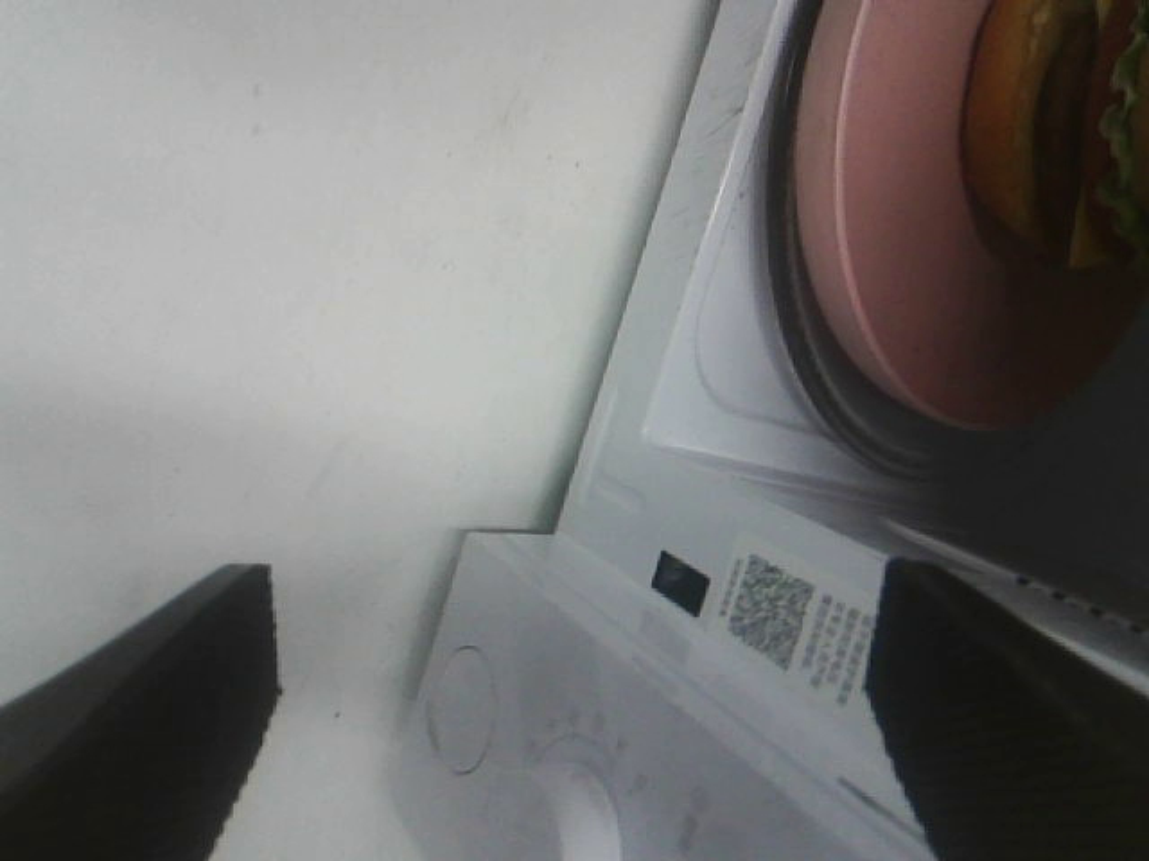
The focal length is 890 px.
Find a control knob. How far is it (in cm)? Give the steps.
Position in the image: (584, 818)
Edge pixels: (487, 809), (614, 809)
Span in the image = 614 - 487 = 127 px
Real span ~ 3.3 cm
Distance = focal length * real span / span in the image = 890 * 3.3 / 127 = 23.1 cm
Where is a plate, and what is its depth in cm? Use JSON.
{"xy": [900, 217], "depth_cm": 30.7}
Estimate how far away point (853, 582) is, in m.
0.177
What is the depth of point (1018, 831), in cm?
8.8
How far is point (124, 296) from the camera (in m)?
0.243
